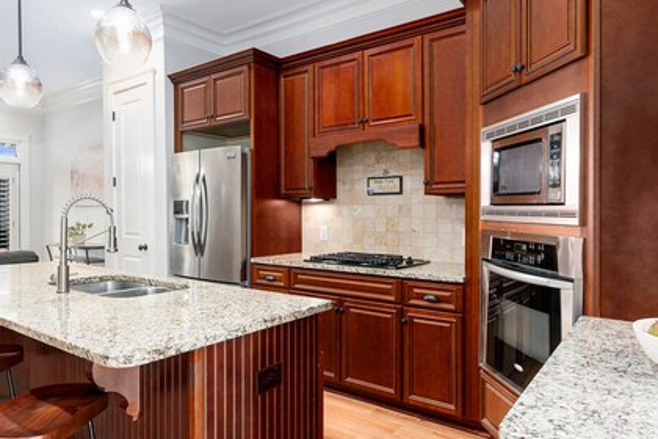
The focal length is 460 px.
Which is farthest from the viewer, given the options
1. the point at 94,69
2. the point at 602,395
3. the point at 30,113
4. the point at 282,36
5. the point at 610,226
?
the point at 30,113

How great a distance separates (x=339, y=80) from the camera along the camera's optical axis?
332 cm

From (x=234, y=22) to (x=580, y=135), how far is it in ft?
11.3

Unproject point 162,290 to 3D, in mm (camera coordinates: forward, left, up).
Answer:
(2246, 820, -349)

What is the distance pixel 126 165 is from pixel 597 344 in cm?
410

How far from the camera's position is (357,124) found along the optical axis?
323 centimetres

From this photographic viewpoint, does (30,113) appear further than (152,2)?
Yes

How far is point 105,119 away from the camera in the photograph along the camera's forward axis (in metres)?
4.47

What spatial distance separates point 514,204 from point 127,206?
3477 mm

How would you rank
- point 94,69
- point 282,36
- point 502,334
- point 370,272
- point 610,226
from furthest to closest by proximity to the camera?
point 94,69 → point 282,36 → point 370,272 → point 502,334 → point 610,226

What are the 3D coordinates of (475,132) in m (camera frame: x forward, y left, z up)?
(2.50, -0.79, 0.47)

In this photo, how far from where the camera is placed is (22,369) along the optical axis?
202 cm

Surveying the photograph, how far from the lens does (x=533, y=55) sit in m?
1.99

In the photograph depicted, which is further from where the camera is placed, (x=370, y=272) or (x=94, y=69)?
(x=94, y=69)

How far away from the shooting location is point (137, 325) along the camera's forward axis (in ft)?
4.50

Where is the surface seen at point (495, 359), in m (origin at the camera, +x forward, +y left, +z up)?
(2.28, -0.82, -0.69)

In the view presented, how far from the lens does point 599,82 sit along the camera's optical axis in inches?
64.1

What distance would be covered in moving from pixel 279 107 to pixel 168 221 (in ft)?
4.57

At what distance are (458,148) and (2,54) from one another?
522 cm

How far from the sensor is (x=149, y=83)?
411cm

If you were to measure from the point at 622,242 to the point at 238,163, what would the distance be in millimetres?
2598

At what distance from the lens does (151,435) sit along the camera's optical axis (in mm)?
1454

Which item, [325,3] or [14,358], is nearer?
[14,358]
